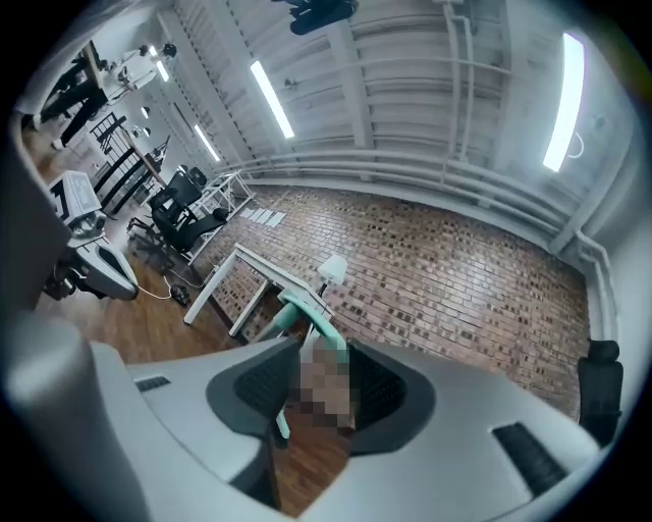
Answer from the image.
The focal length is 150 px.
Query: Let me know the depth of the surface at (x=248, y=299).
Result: About 1484 mm from the camera.
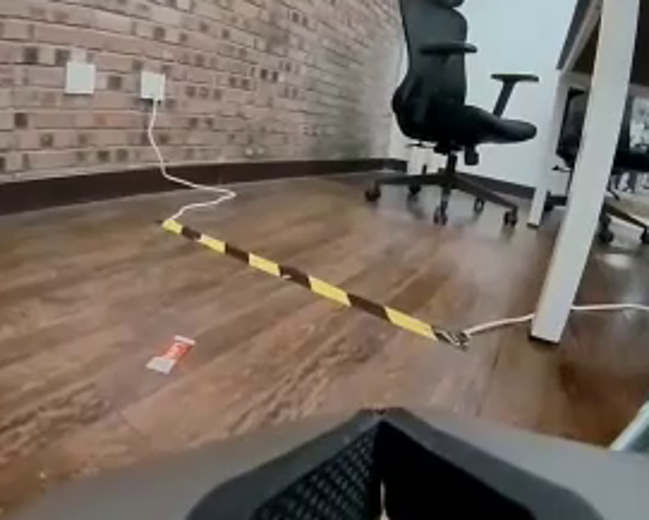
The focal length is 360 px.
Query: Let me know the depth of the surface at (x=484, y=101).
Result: About 2154 mm from the camera.
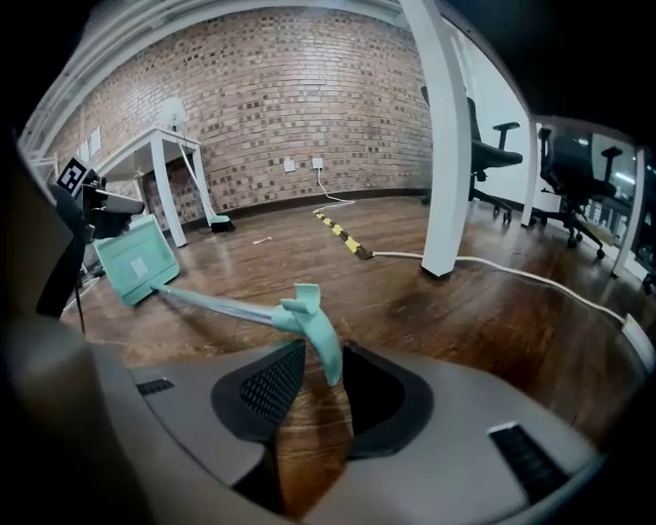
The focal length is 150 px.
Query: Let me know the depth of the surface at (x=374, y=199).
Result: About 1401 mm from the camera.
